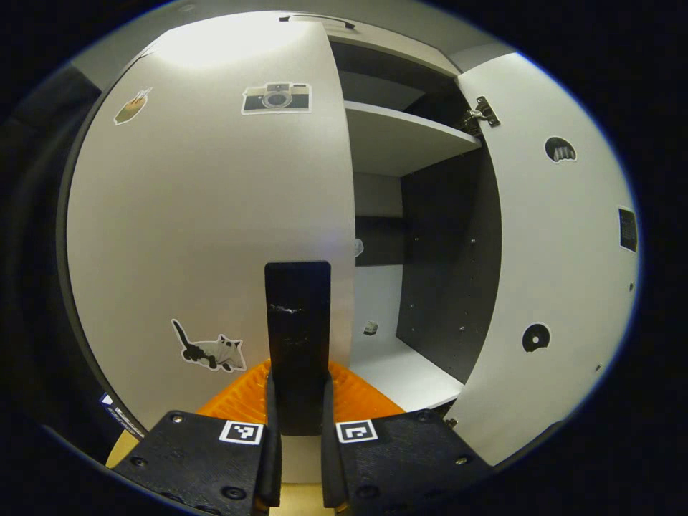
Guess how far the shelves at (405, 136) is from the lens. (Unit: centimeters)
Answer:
27.7 centimeters
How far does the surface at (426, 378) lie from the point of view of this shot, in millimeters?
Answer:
334 millimeters
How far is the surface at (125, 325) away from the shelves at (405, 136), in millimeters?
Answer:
404 millimeters
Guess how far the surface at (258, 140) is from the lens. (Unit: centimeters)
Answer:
13.3 centimeters
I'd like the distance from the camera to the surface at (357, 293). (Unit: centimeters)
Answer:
48.5 centimeters
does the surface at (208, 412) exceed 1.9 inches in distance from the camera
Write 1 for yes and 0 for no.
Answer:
1
